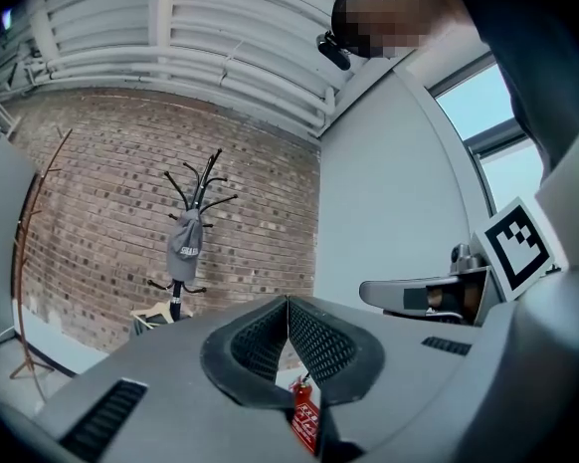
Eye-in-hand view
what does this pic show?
A wide-angle view past a dark gripper and a small red tag, toward a room with a brick wall, a black coat rack and white ceiling pipes.

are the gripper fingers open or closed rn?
They look closed, with the tips together.

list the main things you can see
gripper fingers, red tag, coat rack, grey cap, brick wall, black and white marker, window, ceiling pipes

How far is the cap located at column 185, row 249 from me, looking through this camera, in centimetres? Reply in plain English.
48.2 cm or so.

